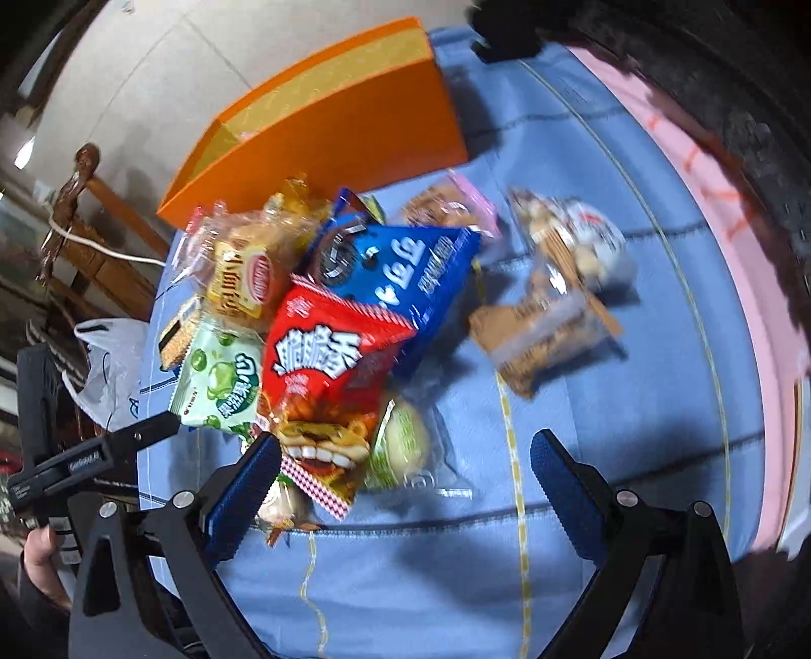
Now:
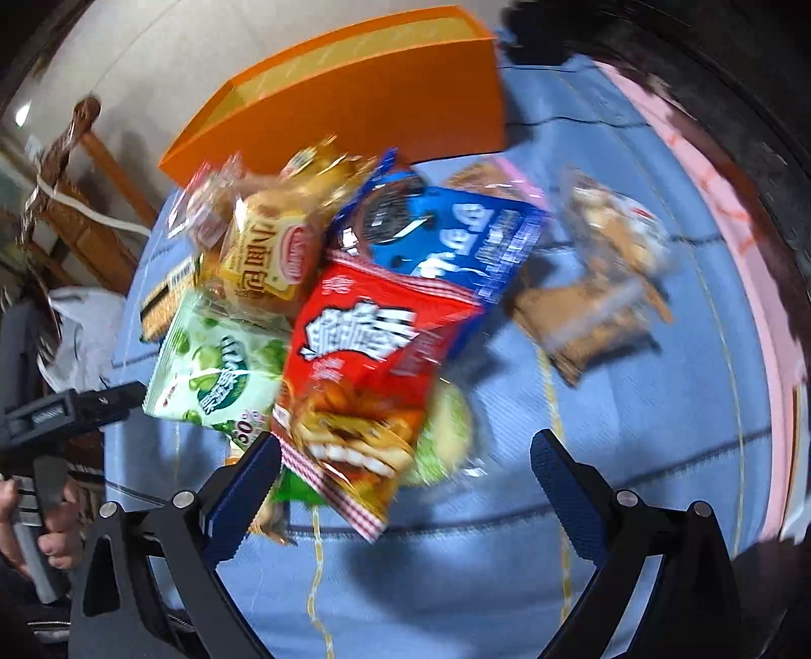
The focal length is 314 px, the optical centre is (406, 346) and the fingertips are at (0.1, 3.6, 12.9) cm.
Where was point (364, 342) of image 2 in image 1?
[323, 361]
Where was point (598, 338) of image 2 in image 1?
[537, 356]
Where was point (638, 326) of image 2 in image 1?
[582, 340]
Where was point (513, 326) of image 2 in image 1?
[469, 342]
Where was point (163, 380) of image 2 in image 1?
[184, 393]
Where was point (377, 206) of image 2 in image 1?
[330, 245]
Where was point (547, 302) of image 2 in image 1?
[489, 322]
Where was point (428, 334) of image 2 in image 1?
[374, 355]
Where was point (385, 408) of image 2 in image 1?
[346, 415]
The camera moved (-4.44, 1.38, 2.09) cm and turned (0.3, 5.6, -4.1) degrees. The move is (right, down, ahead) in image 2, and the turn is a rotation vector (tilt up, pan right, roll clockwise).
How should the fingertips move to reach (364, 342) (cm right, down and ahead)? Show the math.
In image 1: (323, 361)
Lens distortion: small
With the camera's turn undone = (323, 361) rotated by (-0.3, -5.6, 4.1) degrees = (288, 356)
Disparity in x = 288 - 364 = -76 px
Pixels from centre = 288 - 406 = -118 px
Depth = (focal length * move right - pixels from centre * move ahead) / disparity = (314 * (-4.44) - (-118) * 2.09) / (-76) = (-1394.16 - (-246.62)) / (-76) = -1147.54 / (-76) = 15.1 cm
Right of the camera = (x - centre x) * depth / focal length = (364 - 406) * 15.1 / 314 = -2.0 cm
Down from the camera = (y - centre y) * depth / focal length = (342 - 346) * 15.1 / 314 = -0.2 cm
From the fingertips = (right, down, depth) - fingertips = (-2.0, -0.2, 15.1) - (0.1, 3.6, 12.9) = (-2.1, -3.8, 2.2) cm
Between the fingers? no
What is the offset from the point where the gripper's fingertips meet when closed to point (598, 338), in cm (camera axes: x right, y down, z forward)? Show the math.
In image 1: (537, 356)
Lens distortion: too large to triangulate
Estimated depth: about 14.7 cm
Right of the camera: about 10.4 cm
Down from the camera: about -0.4 cm
From the fingertips = (right, down, depth) - fingertips = (10.4, -0.4, 14.7) - (0.1, 3.6, 12.9) = (10.3, -4.0, 1.8) cm
Between the fingers? no
